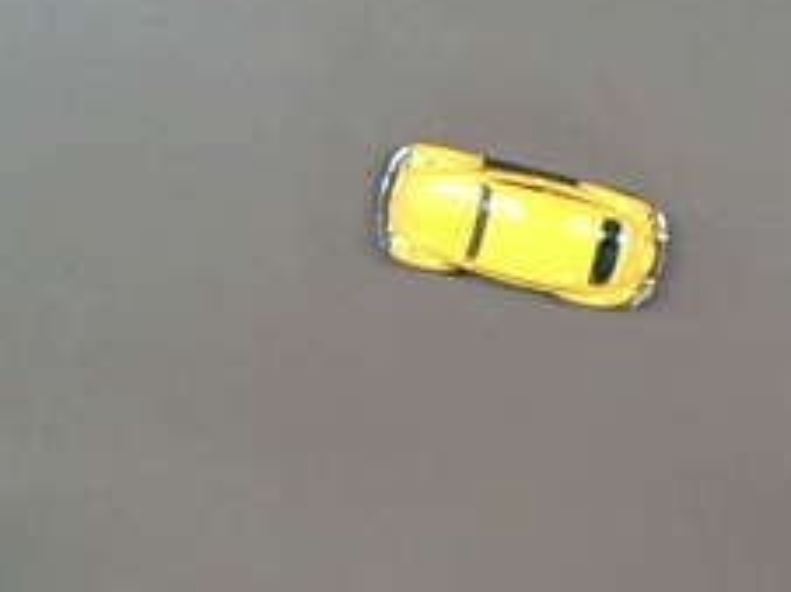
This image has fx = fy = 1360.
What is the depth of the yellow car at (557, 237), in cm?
53.3
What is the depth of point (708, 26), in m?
0.53
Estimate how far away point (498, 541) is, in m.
0.57
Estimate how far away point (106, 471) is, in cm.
57.0
